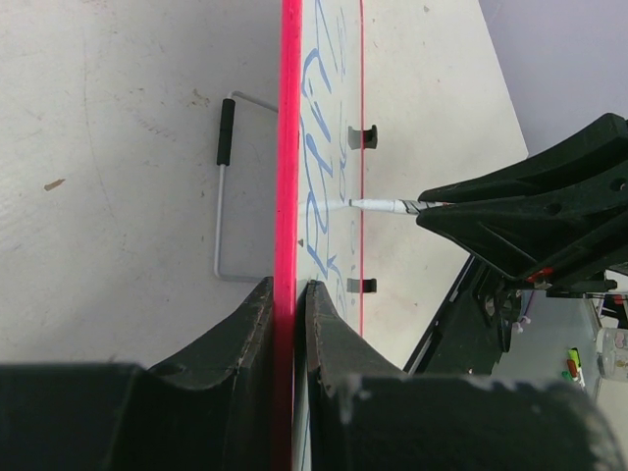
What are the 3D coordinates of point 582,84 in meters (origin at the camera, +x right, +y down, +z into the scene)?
(0.459, -0.257, 0.729)

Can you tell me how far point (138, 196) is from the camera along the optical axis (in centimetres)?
28.9

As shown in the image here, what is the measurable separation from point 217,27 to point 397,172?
0.255 m

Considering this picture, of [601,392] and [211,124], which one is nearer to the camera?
[211,124]

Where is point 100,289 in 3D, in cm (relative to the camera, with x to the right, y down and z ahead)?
(-13.6, 3.5, 26.7)

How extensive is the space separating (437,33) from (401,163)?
0.223 meters

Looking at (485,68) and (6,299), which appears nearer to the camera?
(6,299)

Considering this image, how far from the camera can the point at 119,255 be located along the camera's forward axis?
0.277 meters

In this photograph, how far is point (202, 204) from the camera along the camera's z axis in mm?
322

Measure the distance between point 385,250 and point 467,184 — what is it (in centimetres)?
20.5

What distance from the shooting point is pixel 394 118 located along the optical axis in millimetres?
506

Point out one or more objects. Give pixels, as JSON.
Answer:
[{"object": "bent wire stand", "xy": [220, 206]}]

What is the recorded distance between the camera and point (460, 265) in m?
0.589

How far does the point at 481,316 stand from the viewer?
0.611 metres

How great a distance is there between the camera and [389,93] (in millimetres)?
501

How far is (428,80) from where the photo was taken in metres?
0.565

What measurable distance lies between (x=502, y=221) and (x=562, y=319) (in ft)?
2.423
